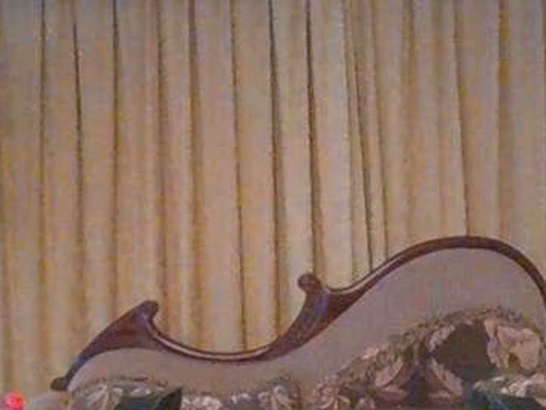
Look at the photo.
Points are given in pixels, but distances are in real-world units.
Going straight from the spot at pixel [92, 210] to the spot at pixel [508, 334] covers 1.8 m.
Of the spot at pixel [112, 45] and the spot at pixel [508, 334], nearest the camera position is the spot at pixel [508, 334].
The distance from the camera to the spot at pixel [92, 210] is 2.7 m.
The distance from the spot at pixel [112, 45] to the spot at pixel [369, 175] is 1.3 m.
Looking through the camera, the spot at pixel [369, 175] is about 2.6 m away.
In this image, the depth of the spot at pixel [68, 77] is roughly 2.7 m.
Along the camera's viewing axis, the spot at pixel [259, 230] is 2.6 m out.
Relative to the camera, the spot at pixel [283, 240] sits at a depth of 2.6 m.
